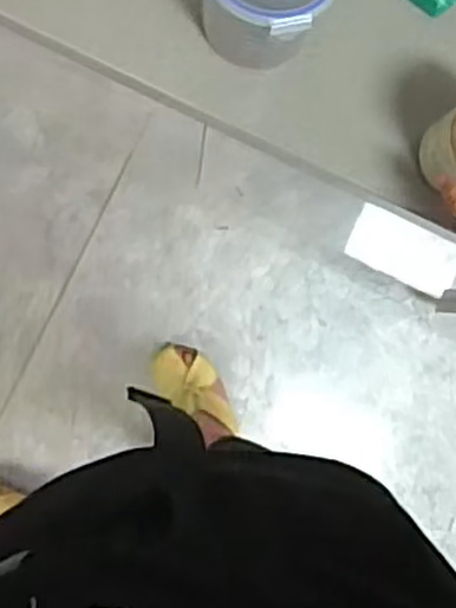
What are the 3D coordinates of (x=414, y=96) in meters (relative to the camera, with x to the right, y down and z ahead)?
(0.155, -0.173, 0.639)

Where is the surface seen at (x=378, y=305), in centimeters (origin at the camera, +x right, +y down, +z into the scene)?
(26.8, 0.3, 140.8)

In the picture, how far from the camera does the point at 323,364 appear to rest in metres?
1.426

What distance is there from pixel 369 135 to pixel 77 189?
83.5 cm

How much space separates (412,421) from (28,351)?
2.228 ft

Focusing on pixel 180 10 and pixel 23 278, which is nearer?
pixel 180 10

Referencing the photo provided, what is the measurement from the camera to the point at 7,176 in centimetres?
140.7

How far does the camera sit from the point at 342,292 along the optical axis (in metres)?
1.411

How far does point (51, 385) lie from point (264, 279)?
39.6 cm

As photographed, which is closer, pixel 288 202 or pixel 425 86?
pixel 425 86

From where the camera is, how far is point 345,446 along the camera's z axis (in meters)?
1.434

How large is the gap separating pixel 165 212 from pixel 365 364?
0.443 m

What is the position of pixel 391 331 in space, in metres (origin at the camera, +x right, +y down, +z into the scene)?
(0.294, 0.050, 1.422)

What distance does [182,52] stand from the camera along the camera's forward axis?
0.643 meters

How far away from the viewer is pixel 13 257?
4.662 ft

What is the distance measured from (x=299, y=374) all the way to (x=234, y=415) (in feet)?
0.441

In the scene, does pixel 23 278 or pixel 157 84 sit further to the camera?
pixel 23 278

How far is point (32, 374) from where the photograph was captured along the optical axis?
1412 millimetres

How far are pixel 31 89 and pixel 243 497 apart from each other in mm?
1087

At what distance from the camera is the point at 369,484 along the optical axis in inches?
23.33

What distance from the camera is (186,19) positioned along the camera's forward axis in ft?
2.096
